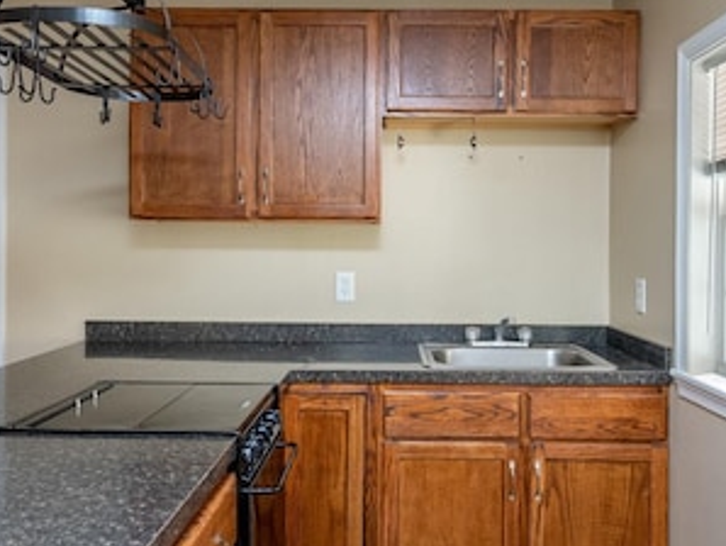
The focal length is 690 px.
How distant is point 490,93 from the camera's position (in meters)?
2.59

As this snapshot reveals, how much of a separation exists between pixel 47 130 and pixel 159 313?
2.94 ft

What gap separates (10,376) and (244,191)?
3.35 feet

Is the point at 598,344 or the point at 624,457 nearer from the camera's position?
the point at 624,457

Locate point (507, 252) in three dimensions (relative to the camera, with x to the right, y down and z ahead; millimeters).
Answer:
(613, -87, 2911)

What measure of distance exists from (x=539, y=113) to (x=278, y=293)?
1276 mm

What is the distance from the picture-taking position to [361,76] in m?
2.61

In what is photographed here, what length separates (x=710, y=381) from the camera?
2.01 m

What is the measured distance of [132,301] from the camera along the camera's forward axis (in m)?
2.95

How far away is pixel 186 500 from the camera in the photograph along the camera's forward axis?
1101 millimetres

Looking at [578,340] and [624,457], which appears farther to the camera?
[578,340]

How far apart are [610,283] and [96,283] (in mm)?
2160

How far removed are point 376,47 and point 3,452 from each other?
74.1 inches

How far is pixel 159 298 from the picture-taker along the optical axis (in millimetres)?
2951

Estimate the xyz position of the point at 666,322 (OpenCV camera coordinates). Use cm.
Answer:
(103, 17, 232)

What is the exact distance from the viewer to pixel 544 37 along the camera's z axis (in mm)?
2582

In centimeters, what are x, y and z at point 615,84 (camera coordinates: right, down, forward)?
(94, -71, 257)

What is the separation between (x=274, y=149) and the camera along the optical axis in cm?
263

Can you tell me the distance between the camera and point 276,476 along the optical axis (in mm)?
2159

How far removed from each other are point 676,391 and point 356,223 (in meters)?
1.38
